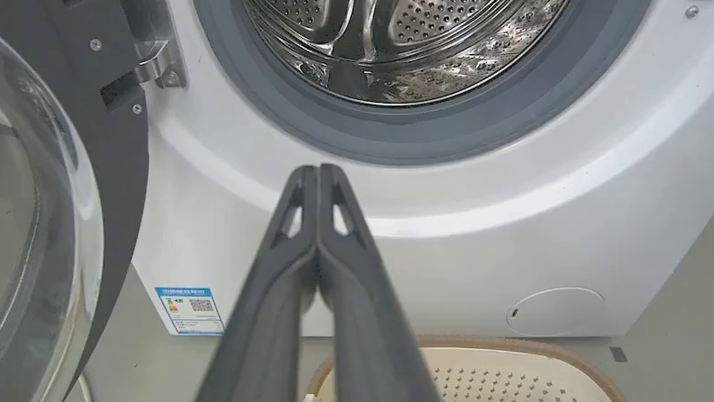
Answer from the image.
> How far away does point x=179, y=104 sit from the point where this was shot?
36.7 cm
> Tell me the distance between the basket near x=571, y=392 and the washing machine near x=480, y=216.
20.0 cm
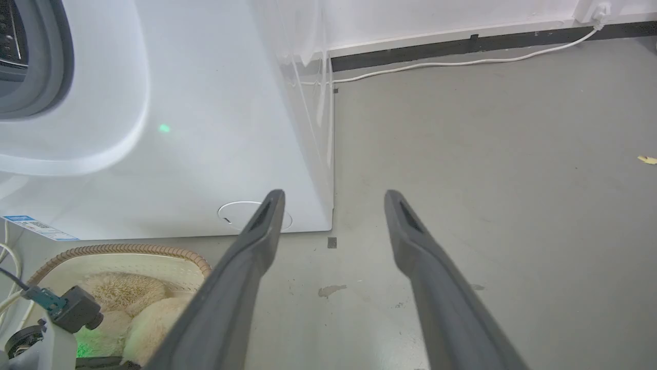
> How far away does the washing machine near x=205, y=129 sit from the point where this was shot?
23.9 cm
> Tell me the distance between the basket near x=118, y=251 and the washing machine near x=205, y=129.
24.0 cm
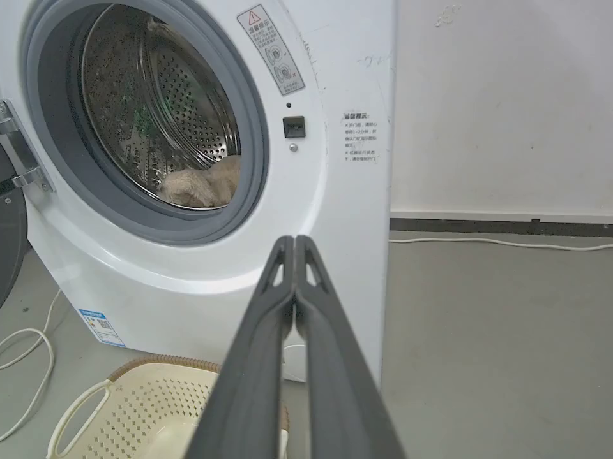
> How far away does point x=499, y=342 sit from the point where this was shot?
62.5 cm
> Tell me the distance between point x=447, y=88 and point x=405, y=53.
12.5 cm
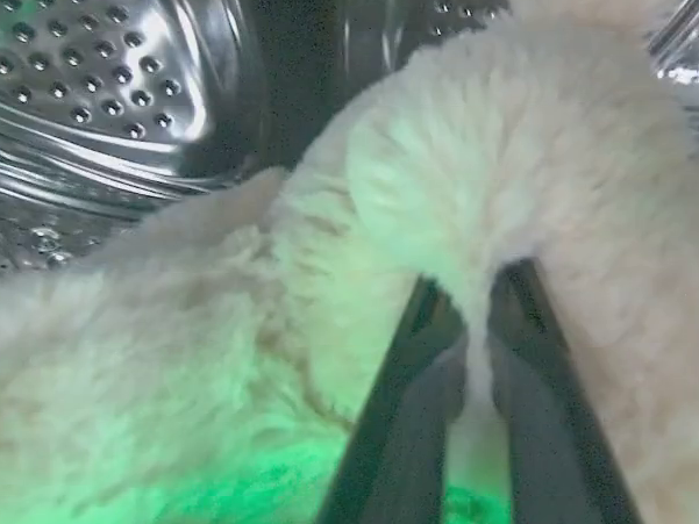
> How far away does point x=186, y=81 sit from the point where this was shot?
31.2 cm
> Tell me the distance between point x=215, y=58 and point x=251, y=7.
3.3 cm
